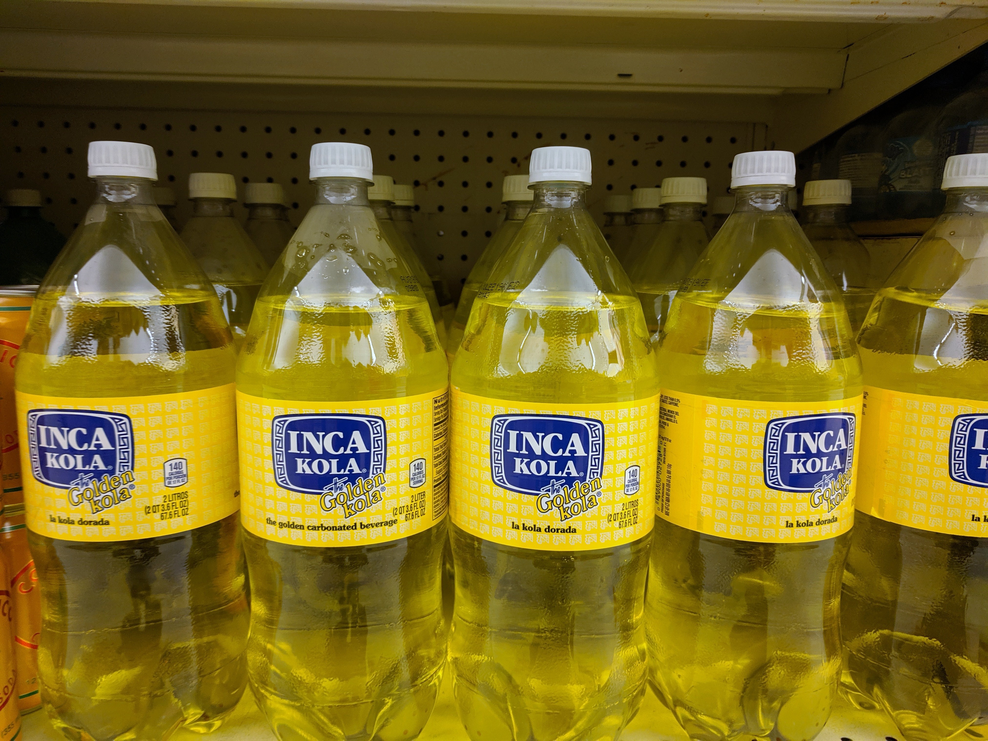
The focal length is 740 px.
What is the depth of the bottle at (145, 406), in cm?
40.2
